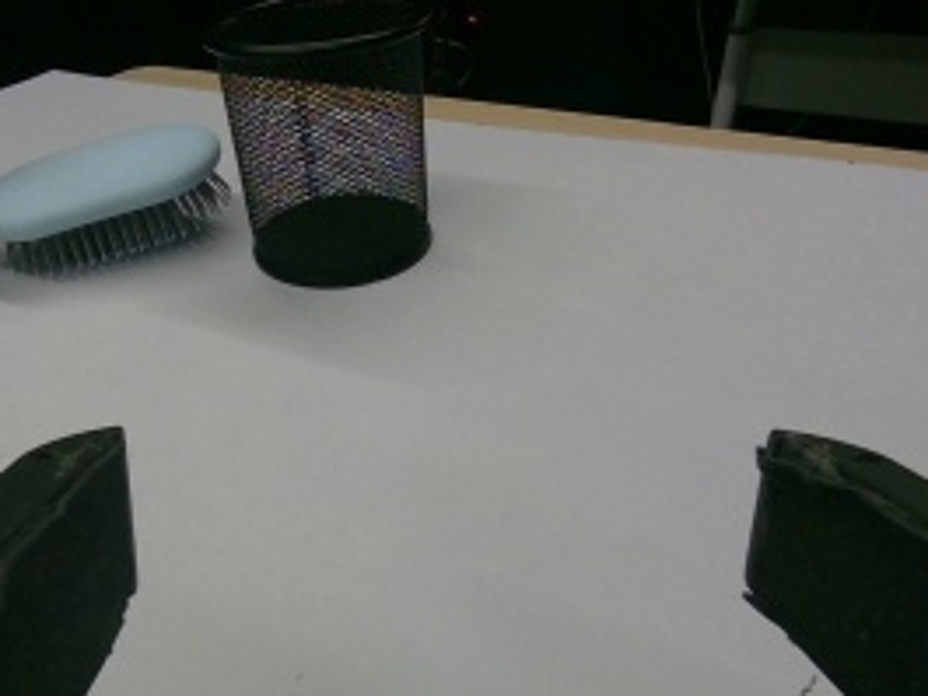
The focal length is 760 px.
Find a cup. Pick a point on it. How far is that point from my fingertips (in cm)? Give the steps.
Where the fingertips would meet: pixel (433, 462), depth ≈ 11.2 cm
Cup: pixel (320, 61), depth ≈ 26.6 cm
Ahead = object depth - fingertip depth = 26.6 - 11.2 = 15.4 cm
Right of the fingertips ≈ -2.7 cm
Down from the fingertips ≈ -13.2 cm
Straight-line distance = sqrt(ahead^2 + right^2 + down^2) = sqrt(15.4^2 + (-2.7)^2 + (-13.2)^2) = 20.5 cm
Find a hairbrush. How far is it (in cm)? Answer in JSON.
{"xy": [120, 197], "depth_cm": 33.3}
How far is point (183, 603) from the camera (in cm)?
20.6
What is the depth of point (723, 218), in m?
0.347
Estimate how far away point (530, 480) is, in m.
0.231
